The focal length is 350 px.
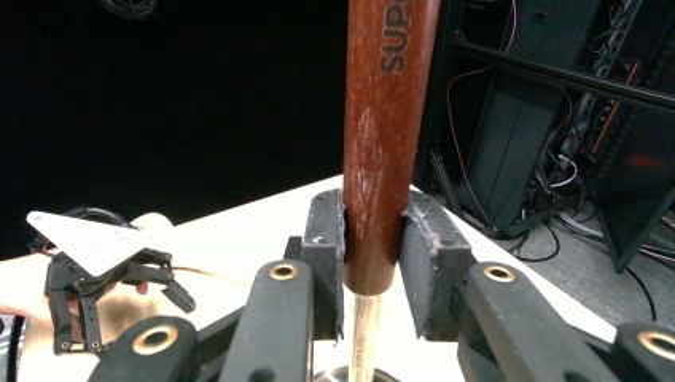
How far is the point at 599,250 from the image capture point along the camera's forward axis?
1.500 metres

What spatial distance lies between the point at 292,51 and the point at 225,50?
215mm

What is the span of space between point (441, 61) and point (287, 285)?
1397mm

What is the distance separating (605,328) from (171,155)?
1.119 meters

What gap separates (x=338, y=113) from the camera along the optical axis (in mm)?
1338

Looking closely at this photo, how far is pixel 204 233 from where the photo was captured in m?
0.541

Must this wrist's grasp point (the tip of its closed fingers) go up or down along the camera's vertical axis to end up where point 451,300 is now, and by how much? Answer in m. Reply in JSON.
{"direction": "down", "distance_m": 0.017}

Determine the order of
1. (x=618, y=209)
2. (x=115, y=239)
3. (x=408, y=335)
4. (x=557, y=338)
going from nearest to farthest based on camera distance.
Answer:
1. (x=557, y=338)
2. (x=115, y=239)
3. (x=408, y=335)
4. (x=618, y=209)

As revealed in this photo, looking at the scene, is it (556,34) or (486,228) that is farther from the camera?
(486,228)

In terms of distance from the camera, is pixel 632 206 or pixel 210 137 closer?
pixel 210 137

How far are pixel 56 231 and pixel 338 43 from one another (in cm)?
108.8

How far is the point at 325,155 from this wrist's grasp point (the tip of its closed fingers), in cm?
130.2

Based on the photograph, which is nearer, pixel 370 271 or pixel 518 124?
pixel 370 271

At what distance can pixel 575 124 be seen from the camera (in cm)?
145.8

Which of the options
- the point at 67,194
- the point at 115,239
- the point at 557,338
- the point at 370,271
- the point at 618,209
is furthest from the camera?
the point at 618,209

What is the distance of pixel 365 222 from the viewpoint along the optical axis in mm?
88

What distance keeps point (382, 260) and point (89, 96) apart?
1079 millimetres

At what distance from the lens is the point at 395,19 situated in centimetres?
6.5

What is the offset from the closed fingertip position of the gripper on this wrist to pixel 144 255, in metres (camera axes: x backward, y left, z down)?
(-0.257, 0.216, 0.063)

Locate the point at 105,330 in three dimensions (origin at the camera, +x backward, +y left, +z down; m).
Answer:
(-0.400, 0.269, 0.163)

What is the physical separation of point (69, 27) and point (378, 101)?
1048 millimetres

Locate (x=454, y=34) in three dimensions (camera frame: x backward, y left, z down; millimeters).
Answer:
(-1264, -431, -575)

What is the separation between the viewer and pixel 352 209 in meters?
0.089

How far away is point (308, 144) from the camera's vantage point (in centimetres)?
133.6

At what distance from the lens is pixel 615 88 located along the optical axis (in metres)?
0.869

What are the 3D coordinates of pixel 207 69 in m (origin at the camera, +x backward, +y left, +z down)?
(-1.018, 0.381, -0.359)

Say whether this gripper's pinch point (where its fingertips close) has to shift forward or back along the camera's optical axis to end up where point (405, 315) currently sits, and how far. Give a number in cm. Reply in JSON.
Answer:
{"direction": "forward", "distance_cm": 31.3}
